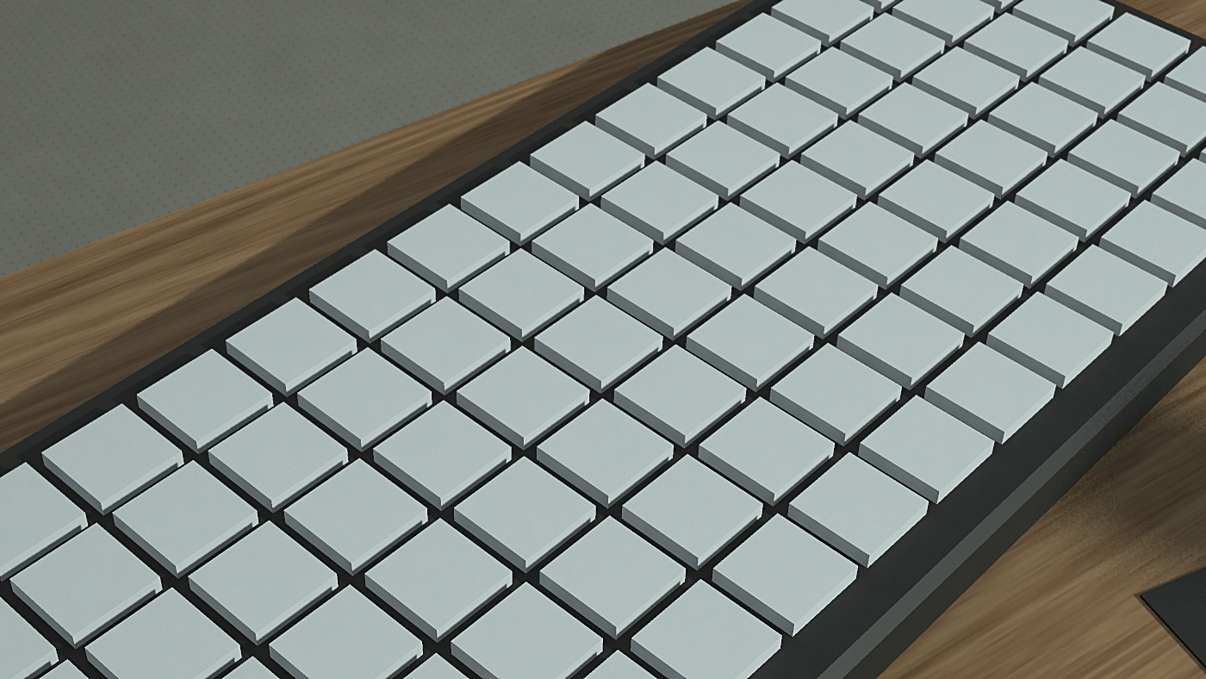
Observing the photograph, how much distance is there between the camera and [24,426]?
1.090 feet

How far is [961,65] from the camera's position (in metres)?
0.395

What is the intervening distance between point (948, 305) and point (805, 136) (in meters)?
0.056

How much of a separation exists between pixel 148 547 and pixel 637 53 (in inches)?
7.24

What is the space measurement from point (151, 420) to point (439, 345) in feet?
0.165

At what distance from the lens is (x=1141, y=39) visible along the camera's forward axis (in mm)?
405

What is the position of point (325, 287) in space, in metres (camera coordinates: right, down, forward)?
(-0.050, -0.009, 0.337)

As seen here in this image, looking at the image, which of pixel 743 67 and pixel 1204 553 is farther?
pixel 743 67

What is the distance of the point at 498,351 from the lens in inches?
12.88

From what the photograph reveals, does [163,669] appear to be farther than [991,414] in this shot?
No

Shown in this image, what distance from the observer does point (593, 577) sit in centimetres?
28.8

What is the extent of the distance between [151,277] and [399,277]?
56mm

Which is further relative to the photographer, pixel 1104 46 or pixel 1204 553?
pixel 1104 46

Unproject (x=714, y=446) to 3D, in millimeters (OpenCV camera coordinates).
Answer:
(18, 18, 309)

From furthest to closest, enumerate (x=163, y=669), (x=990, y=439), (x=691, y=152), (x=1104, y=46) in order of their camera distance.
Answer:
(x=1104, y=46), (x=691, y=152), (x=990, y=439), (x=163, y=669)

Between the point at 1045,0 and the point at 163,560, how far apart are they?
0.773 ft

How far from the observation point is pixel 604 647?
11.08 inches

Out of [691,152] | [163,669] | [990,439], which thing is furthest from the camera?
[691,152]

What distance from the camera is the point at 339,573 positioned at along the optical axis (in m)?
0.291

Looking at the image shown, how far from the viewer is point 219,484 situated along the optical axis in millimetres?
300

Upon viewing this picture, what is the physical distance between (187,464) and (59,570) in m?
0.028

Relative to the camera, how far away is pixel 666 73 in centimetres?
39.0

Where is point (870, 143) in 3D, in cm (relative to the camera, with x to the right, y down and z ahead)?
(5.3, -3.9, 37.4)
